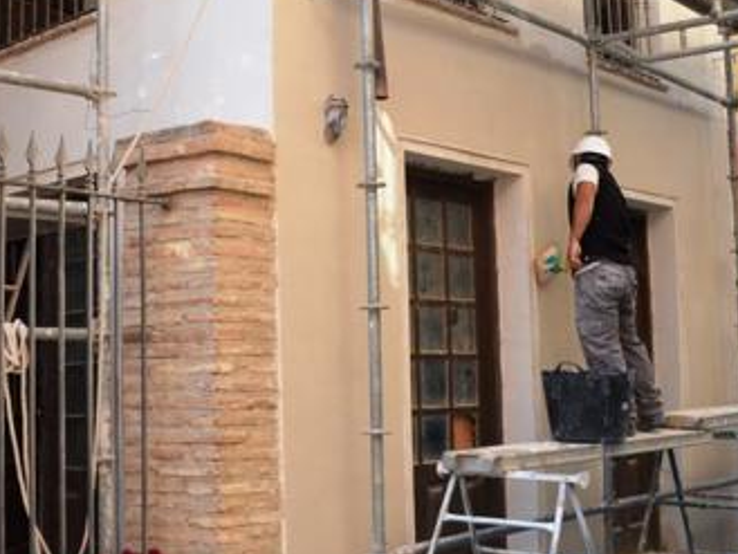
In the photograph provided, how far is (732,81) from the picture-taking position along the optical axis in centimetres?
886

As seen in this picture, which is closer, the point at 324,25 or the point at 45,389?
the point at 324,25

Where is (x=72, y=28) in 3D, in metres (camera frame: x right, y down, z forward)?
(-1.58, -1.34, 6.42)

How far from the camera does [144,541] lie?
510 centimetres

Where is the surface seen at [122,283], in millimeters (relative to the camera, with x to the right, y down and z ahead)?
(-1110, 31, 5366)

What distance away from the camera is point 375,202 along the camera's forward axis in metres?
5.46

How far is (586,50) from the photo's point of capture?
7482mm

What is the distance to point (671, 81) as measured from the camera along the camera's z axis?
8.11 meters

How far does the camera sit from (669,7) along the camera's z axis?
8.45 metres

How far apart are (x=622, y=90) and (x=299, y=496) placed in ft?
13.1

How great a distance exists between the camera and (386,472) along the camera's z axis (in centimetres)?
572

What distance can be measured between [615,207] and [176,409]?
2587mm

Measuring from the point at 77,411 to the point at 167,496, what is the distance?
1.51 m

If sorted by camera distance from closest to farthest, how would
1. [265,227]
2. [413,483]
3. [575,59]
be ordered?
1. [265,227]
2. [413,483]
3. [575,59]

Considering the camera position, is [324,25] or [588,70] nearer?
[324,25]

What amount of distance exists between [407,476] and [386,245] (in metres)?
1.16

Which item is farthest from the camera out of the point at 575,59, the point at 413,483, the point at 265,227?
the point at 575,59

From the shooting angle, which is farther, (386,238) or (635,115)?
(635,115)

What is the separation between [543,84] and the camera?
7081 mm

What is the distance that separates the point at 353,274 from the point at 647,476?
129 inches

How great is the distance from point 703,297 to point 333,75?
3978 millimetres

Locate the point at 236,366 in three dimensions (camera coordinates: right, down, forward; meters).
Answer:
(-0.56, 0.39, 5.05)

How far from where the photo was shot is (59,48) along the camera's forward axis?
6.56 meters
